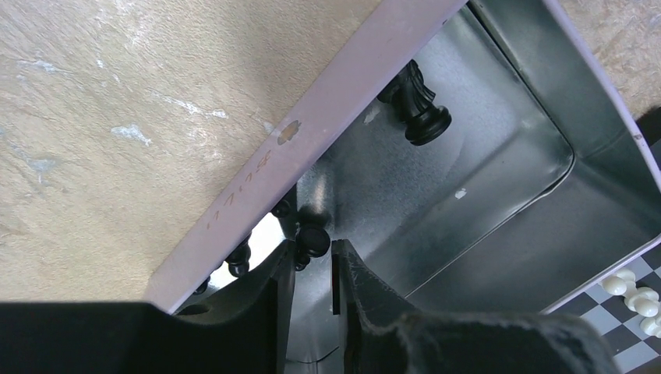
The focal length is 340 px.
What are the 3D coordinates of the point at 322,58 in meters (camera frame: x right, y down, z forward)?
(-0.005, -0.047, 0.118)

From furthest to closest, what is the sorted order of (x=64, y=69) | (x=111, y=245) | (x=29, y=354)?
(x=111, y=245) → (x=64, y=69) → (x=29, y=354)

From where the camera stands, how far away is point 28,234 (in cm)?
14.3

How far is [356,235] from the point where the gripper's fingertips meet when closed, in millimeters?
22

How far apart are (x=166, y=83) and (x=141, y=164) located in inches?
1.39

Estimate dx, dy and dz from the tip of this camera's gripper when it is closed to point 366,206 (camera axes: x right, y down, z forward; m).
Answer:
(0.022, -0.017, 0.005)

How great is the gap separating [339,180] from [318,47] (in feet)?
0.18

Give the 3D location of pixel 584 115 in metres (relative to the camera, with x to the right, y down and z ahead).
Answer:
(0.081, -0.024, 0.107)

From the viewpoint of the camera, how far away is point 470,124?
136 millimetres

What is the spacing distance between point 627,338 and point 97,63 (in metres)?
0.31

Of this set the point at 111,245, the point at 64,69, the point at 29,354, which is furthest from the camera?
the point at 111,245

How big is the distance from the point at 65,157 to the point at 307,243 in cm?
10.0

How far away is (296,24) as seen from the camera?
11.2 cm

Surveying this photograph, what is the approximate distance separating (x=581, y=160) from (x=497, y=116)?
0.04 metres

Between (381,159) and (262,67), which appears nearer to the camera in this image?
(262,67)

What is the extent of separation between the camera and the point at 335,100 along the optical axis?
3.80 inches

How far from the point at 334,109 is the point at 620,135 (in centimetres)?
8.5

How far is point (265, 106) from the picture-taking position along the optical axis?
0.12 m

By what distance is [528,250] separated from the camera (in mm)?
146

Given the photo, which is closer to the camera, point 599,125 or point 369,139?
point 599,125

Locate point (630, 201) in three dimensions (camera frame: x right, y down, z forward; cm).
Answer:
(10.8, 0.4, 12.2)

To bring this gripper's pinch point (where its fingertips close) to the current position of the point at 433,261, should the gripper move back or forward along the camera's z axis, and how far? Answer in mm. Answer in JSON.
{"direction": "forward", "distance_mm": 25}

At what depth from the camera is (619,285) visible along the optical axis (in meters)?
0.17

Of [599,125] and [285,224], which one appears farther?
[285,224]

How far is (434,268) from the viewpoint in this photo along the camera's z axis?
17.5 centimetres

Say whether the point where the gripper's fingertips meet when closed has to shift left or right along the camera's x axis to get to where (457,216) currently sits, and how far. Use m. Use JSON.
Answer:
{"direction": "right", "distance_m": 0.066}

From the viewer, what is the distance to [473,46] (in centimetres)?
11.9
